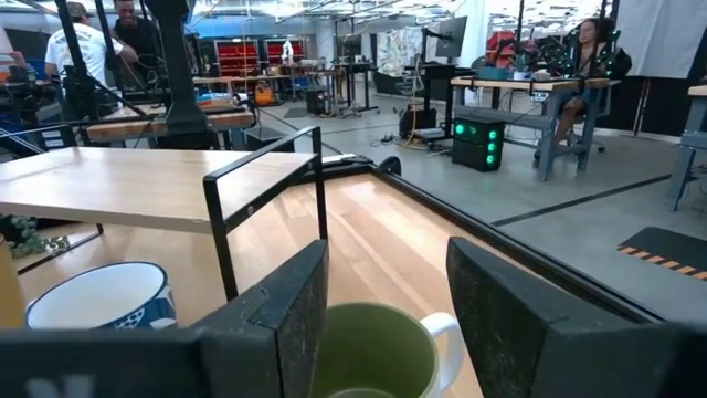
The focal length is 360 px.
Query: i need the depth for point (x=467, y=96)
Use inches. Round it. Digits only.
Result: 161
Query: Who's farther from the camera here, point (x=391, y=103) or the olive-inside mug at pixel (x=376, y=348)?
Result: point (x=391, y=103)
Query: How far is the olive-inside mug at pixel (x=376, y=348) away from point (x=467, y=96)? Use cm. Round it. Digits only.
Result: 425
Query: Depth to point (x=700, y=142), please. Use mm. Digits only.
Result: 2175
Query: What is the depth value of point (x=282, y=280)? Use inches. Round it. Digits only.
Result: 3
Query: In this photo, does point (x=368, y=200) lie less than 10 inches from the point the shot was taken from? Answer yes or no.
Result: no
